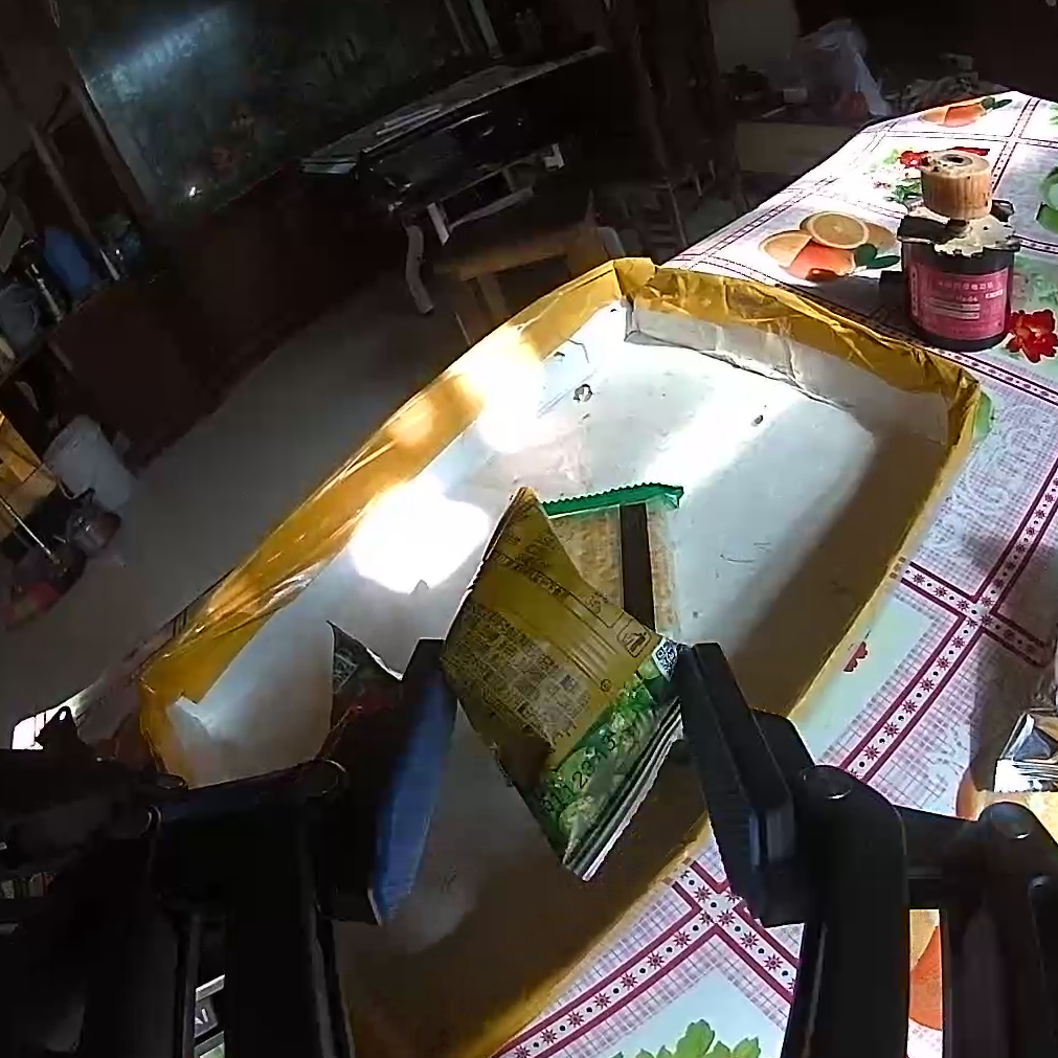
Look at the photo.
If a portrait-mode effect kept the foreground crisp and blurred the background, which of the dark jar or the yellow-green packet @ column 564, row 668 would end up blurrier? Format: JSON Answer: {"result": "the dark jar"}
Moving your eyes upward from the bottom of the picture, which do you hit first: the yellow-green packet @ column 564, row 668 or the dark jar? Format: JSON Answer: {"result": "the yellow-green packet"}
After mirroring the image top-to-bottom, is the dark jar on the left or right side? Format: JSON Answer: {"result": "right"}
Project the centers of the yellow-green packet @ column 564, row 668 and the dark jar onto the image's horizontal axis. Which end of the resulting interval, right or left, comes from the yellow-green packet @ column 564, row 668? Format: JSON Answer: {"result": "left"}
Would an on-camera flash light the dark jar less strongly than the yellow-green packet @ column 564, row 668? Format: JSON Answer: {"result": "yes"}
